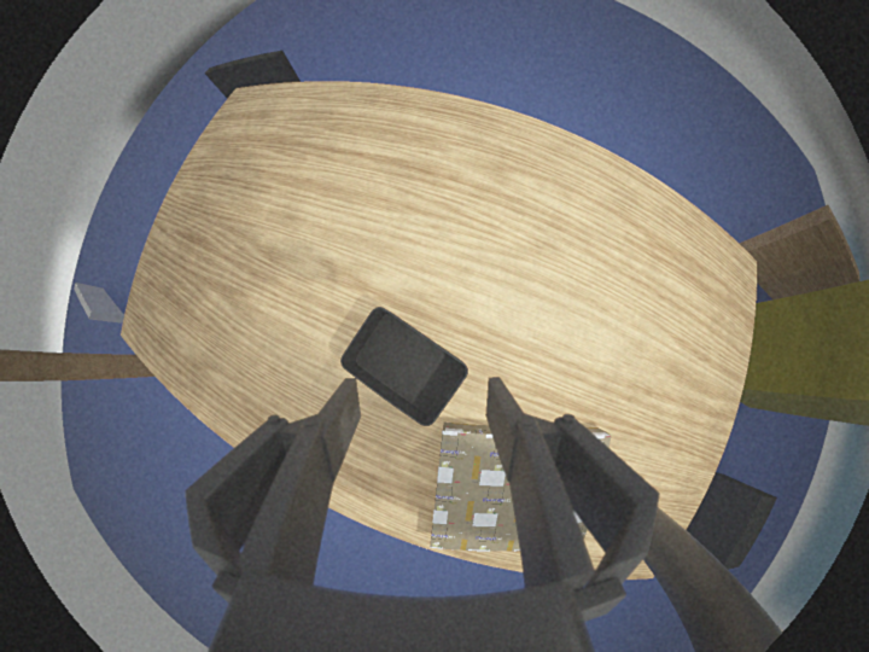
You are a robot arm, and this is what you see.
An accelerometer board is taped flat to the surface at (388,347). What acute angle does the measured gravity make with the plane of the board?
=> 90°
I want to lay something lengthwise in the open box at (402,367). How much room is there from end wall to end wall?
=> 139 mm
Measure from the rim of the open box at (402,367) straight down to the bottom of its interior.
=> 55 mm
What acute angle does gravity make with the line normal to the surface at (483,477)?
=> 0°
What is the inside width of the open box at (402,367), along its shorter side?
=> 90 mm
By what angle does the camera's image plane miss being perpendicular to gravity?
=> 6°
